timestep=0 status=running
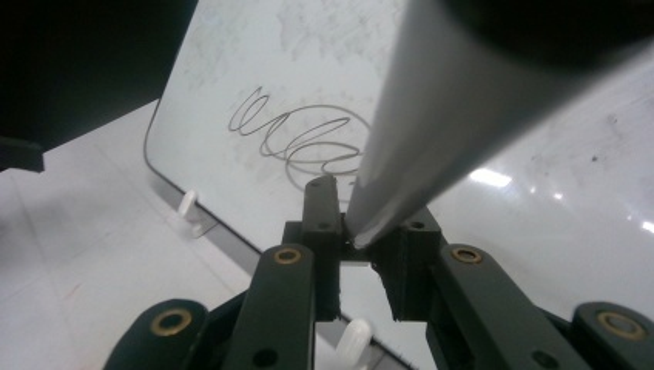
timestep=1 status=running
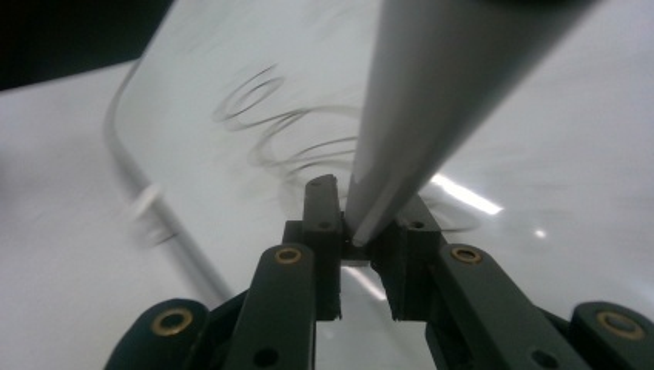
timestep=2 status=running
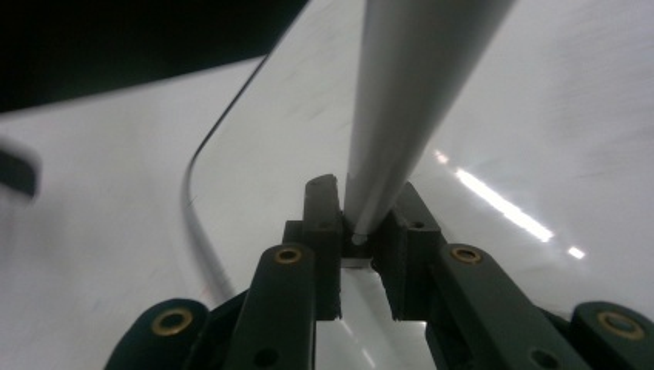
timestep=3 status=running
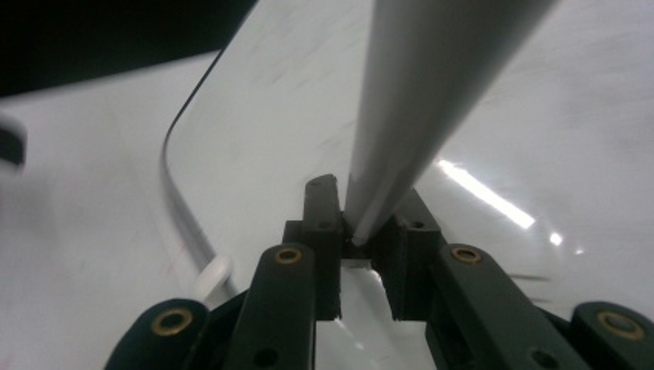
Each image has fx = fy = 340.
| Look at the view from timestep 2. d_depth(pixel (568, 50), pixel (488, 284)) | 4.2 centimetres |
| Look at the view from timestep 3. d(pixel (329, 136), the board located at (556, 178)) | 8.4 centimetres |
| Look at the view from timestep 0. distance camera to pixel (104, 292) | 24.8 centimetres |
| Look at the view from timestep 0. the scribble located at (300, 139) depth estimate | 20.7 centimetres |
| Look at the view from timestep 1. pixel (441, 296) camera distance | 7.1 centimetres |
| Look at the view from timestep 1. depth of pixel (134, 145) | 22.6 centimetres |
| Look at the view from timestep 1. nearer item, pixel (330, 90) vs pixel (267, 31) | pixel (330, 90) |
